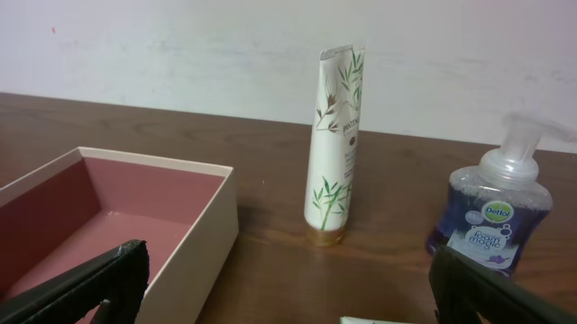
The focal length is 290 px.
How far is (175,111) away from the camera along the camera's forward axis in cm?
68.4

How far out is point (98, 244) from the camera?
1.068ft

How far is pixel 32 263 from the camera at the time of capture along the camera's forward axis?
0.293 m

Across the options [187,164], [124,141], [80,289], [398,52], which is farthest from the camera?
[124,141]

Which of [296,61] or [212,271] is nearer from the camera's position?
[212,271]

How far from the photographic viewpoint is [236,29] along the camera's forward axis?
55.9 centimetres

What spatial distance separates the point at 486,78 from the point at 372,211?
33.4 centimetres

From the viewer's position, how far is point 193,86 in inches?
25.32

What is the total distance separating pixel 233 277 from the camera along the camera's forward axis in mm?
292

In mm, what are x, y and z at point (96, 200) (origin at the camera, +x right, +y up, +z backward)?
(-233, -49, -359)

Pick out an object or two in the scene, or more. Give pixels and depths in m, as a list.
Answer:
- tube (335,145): 0.266 m

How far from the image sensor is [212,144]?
0.543 meters

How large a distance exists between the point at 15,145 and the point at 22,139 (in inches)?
1.05

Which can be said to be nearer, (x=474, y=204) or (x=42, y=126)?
(x=474, y=204)

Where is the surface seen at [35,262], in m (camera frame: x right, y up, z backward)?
(-0.255, -0.104, -0.296)

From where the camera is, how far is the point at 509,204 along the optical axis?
0.250m

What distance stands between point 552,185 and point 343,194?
1.255ft
